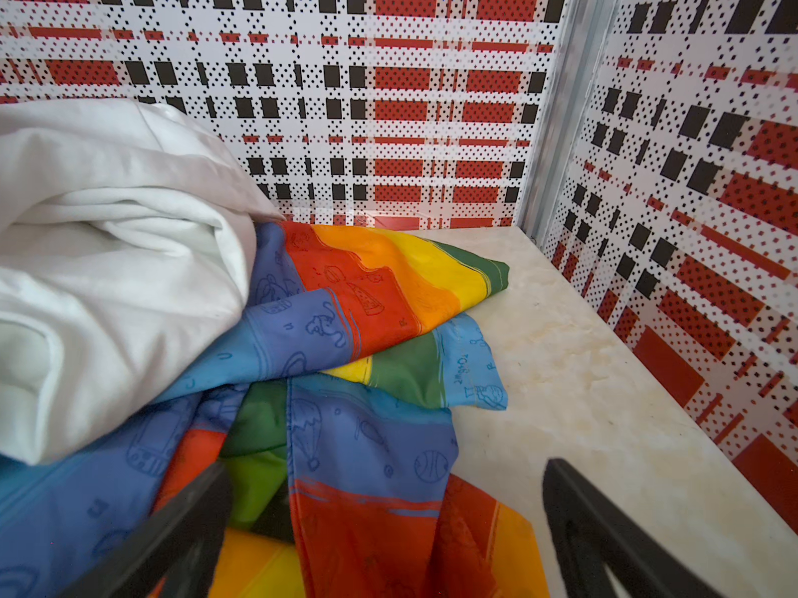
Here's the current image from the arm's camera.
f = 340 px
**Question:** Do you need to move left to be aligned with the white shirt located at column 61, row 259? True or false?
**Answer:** true

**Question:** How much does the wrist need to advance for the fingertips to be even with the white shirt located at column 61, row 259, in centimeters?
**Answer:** 6.2 cm

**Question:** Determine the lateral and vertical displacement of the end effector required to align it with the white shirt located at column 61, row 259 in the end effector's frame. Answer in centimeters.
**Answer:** 12.7 cm left, 3.9 cm up

